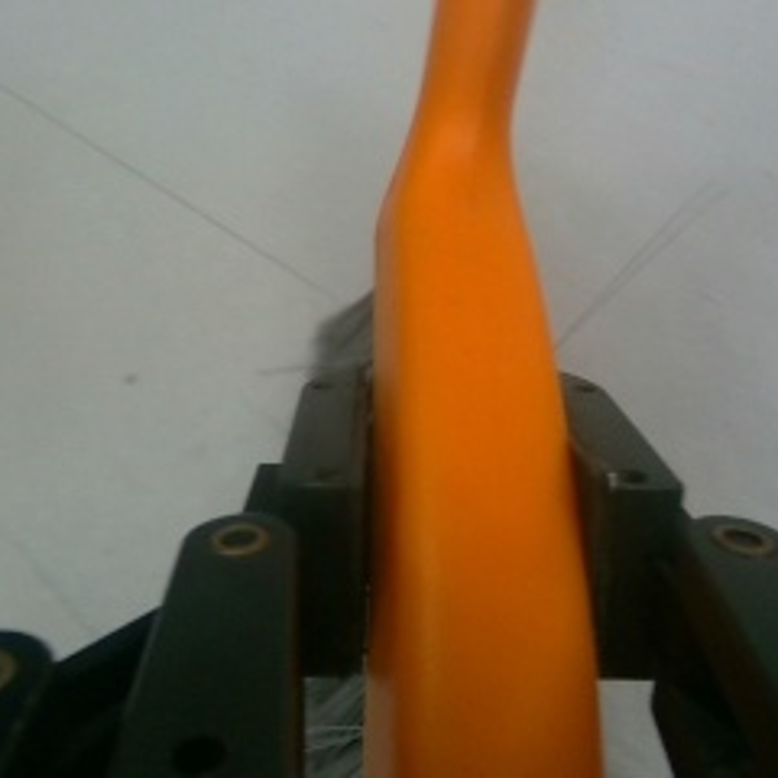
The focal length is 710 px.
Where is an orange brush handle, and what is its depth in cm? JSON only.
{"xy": [484, 643], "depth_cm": 7.2}
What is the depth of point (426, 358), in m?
0.092
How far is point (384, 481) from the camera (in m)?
0.087
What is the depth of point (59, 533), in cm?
16.1
